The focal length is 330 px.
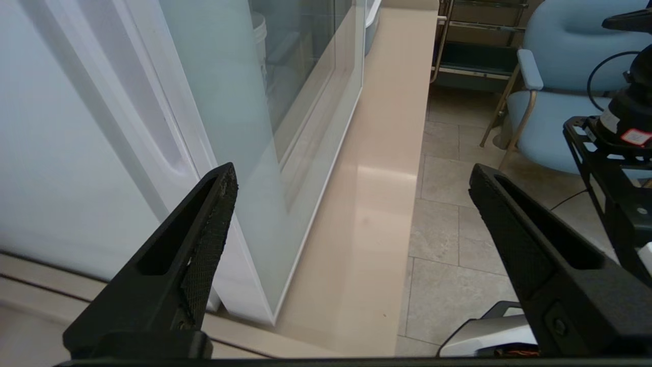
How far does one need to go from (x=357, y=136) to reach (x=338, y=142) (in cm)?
7.0

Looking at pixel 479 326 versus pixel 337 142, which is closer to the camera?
pixel 337 142

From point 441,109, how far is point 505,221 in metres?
2.227

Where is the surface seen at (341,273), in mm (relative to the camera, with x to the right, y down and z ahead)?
(16, 87, 328)

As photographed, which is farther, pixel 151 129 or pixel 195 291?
pixel 151 129

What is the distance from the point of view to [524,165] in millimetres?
1772

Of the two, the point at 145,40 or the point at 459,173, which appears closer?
the point at 145,40

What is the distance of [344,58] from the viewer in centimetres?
44.8

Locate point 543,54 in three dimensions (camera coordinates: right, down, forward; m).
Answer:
(0.951, -0.568, 1.431)

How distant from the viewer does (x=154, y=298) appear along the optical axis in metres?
0.072

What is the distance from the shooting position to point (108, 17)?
10.3 cm

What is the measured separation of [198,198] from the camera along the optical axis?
103mm

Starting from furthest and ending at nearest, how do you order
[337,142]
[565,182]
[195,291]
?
[565,182], [337,142], [195,291]

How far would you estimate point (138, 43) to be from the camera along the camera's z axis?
0.108m

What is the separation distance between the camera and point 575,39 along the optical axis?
1.375 m

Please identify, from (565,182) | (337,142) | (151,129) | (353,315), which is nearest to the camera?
(151,129)

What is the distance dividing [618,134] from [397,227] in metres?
0.496

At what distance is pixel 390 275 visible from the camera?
1.063ft

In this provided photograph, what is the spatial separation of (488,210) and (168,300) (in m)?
0.101

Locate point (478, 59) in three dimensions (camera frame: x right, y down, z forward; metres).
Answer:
(0.932, -0.765, 2.011)

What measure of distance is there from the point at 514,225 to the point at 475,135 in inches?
82.29

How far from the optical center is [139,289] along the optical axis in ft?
0.242

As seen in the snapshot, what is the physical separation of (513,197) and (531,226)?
0.016 m
